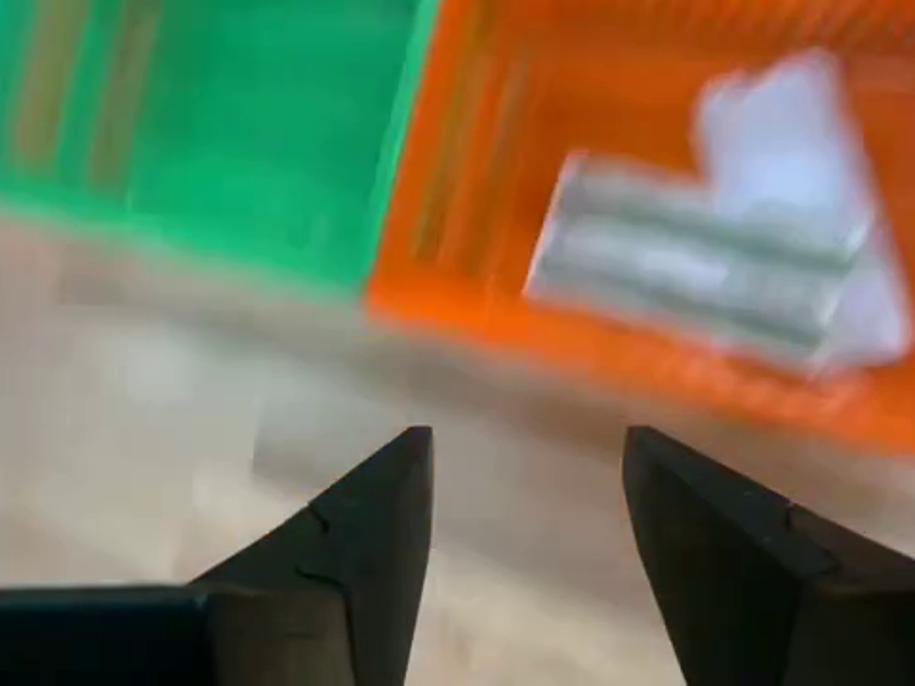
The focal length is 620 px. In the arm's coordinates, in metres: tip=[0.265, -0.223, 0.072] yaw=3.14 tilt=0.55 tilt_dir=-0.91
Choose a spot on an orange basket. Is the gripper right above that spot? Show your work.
Orange basket: pixel (557, 75)
Where the gripper would land: (610, 421)
Gap right in the image ~ -0.013 m
Gap up in the image ~ 0.106 m
Image right, in the arm's axes = (cos(yaw), sin(yaw)) = (cos(3.14), sin(3.14)) = (-1.000, 0.002)
Image up, in the arm's axes = (-sin(yaw), cos(yaw)) = (-0.002, -1.000)
Move = gap right * image right + gap up * image up = -0.013 * (-1.000, 0.002) + 0.106 * (-0.002, -1.000) = (0.013, -0.106) m
New position = tip + move = (0.265, -0.223) + (0.013, -0.106) = (0.278, -0.329) m
Distance to move = sqrt(0.013**2 + (-0.106)**2) = 0.107 m
Lined up (within 0.02 m)? 0.107 >= 0.02, so no
